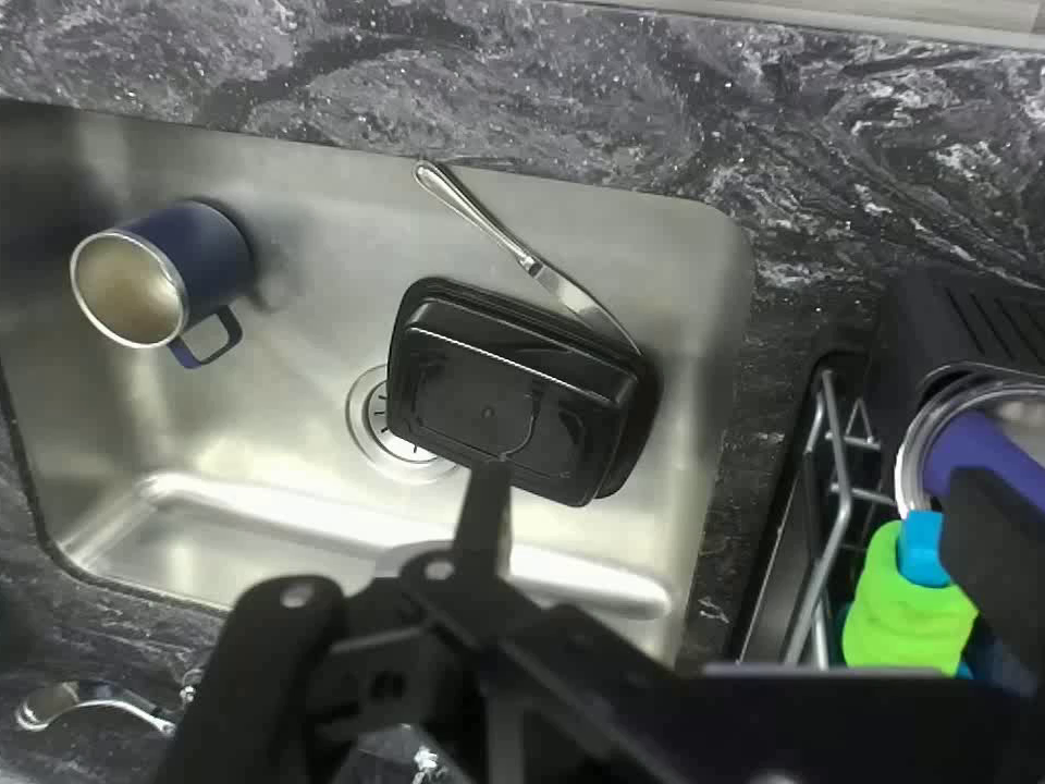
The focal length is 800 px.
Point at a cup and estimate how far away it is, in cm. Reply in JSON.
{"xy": [177, 268], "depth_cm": 58.4}
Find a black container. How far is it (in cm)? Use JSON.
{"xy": [520, 392], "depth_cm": 63.3}
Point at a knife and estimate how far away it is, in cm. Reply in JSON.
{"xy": [531, 261], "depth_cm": 61.3}
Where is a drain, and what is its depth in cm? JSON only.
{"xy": [378, 441], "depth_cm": 72.4}
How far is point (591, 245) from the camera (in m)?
0.60
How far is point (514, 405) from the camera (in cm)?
63.9
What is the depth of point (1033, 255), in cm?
39.2
